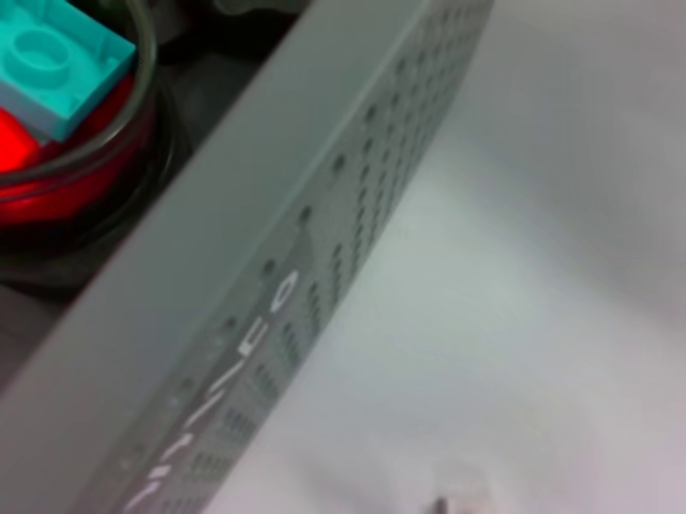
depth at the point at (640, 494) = 201 millimetres
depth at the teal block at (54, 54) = 157 millimetres
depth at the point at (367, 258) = 214 millimetres
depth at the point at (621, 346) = 214 millimetres
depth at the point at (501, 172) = 231 millimetres
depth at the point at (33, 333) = 210 millimetres
